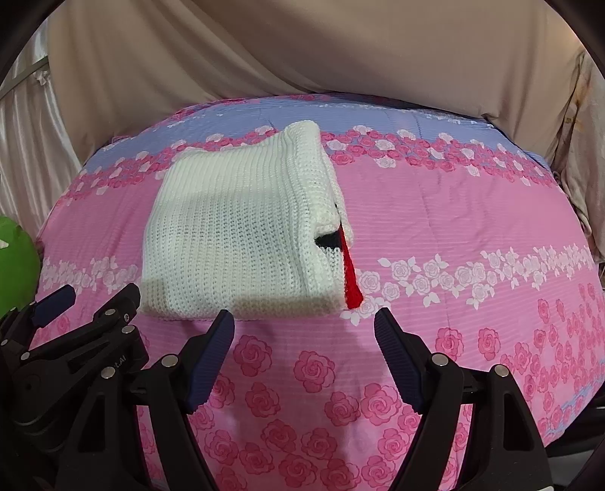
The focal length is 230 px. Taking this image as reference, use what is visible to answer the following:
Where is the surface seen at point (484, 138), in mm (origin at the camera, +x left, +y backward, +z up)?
(-452, -401, 292)

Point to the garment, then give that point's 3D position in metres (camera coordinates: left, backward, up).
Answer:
[235, 234], at (0.061, -0.201, 0.018)

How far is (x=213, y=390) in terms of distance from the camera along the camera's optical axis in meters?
0.182

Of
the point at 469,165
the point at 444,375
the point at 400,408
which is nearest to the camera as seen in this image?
the point at 444,375

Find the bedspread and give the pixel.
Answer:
(453, 226)

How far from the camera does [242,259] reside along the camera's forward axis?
0.190 metres

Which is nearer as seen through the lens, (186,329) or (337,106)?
(186,329)

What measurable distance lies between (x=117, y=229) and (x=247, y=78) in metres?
0.496

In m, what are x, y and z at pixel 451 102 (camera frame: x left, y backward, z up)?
(-0.382, -0.418, 0.394)

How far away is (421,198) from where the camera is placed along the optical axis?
0.988ft

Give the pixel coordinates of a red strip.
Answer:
(350,281)

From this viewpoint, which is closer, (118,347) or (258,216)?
(118,347)

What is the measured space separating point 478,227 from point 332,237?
24.5cm

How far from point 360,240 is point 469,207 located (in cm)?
20.2

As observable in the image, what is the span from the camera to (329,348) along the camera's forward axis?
0.203 metres

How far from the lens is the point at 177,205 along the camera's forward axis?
8.61 inches

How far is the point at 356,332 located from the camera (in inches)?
8.26

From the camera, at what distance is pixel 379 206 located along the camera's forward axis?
0.294 m

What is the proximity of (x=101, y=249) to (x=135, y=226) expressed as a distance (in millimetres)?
74

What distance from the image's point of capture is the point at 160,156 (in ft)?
1.314
